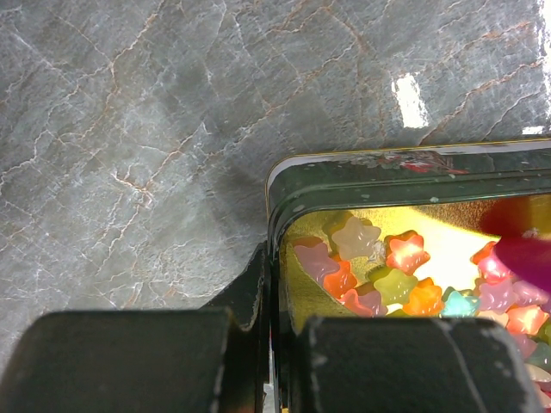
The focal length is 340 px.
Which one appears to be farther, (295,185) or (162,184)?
(162,184)

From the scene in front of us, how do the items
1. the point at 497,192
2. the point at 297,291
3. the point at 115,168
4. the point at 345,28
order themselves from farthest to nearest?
the point at 115,168, the point at 345,28, the point at 497,192, the point at 297,291

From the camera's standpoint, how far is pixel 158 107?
0.147 m

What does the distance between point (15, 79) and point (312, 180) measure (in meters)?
0.133

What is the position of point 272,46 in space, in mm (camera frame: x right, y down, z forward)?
(-3, -66, 139)

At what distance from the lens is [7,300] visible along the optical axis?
0.183 metres

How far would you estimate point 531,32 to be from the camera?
5.40 inches

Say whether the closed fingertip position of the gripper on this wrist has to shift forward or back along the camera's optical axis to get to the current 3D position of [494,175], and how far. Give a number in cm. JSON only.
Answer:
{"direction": "back", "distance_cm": 3.2}

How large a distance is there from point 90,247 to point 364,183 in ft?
0.461

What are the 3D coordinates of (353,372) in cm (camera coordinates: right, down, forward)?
(0.7, 1.5, 3.0)

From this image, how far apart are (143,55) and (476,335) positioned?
15.2 centimetres

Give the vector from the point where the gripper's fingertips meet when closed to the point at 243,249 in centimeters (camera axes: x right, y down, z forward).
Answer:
(-1.7, 0.3, 2.3)

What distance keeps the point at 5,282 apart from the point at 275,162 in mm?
159

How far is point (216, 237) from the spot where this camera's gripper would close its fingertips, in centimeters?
3.7

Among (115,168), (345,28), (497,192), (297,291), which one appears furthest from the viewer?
(115,168)

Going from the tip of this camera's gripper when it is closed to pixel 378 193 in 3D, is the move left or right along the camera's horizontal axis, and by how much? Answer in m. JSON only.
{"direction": "right", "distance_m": 0.034}

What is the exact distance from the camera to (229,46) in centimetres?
13.8

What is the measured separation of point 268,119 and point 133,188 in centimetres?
7.2

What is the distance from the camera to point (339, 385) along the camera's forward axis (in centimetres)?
3.0

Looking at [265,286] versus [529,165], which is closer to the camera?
[265,286]

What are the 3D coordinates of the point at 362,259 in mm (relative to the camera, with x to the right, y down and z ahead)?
(37, 24, 154)

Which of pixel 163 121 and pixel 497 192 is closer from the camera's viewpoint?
pixel 497 192

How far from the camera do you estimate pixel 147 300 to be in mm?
184

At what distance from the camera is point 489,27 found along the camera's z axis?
136mm

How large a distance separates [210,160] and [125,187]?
0.044m

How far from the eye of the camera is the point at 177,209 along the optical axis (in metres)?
0.164

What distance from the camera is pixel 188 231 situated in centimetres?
16.9
